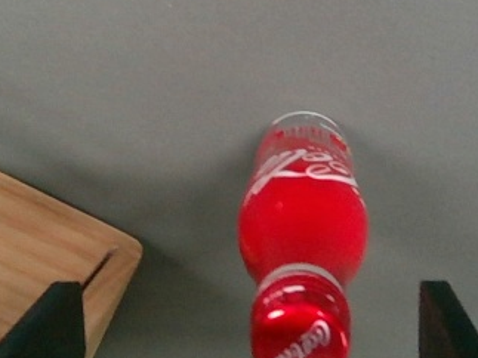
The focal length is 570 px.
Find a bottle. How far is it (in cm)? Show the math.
Position in the image: (301, 222)
Edge pixels: (240, 251), (364, 251)
Span in the image = 364 - 240 = 124 px
True span ≈ 4.6 cm
Distance = focal length * true span / span in the image = 570 * 4.6 / 124 = 21.1 cm
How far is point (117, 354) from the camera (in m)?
0.36
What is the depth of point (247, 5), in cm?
32.2
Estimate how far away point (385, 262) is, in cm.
34.9
